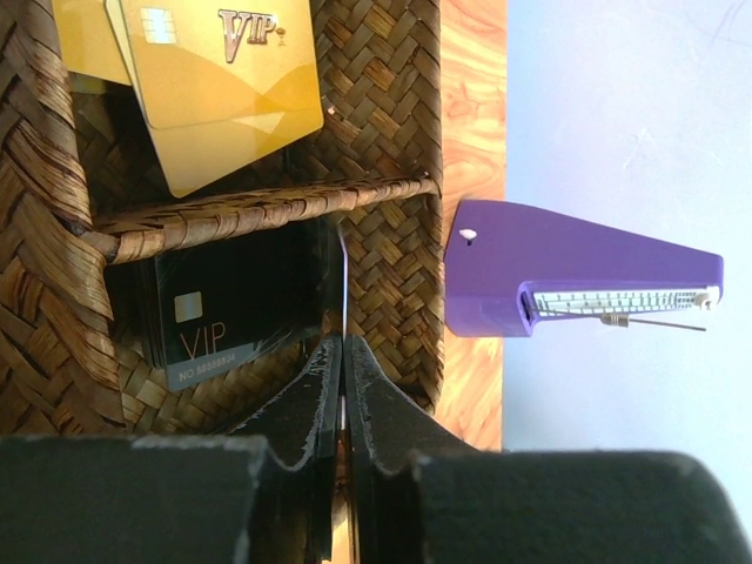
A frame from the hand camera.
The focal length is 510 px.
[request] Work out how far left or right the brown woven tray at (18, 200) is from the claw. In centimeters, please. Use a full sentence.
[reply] The lateral offset of the brown woven tray at (18, 200) from the gripper fingertips is 5.1 cm left.
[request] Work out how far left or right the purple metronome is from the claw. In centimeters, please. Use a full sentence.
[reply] The lateral offset of the purple metronome from the gripper fingertips is 15.4 cm right.
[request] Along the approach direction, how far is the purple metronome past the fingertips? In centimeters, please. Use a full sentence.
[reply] Only counting the approach direction, the purple metronome is forward of the fingertip plane by 18.6 cm.
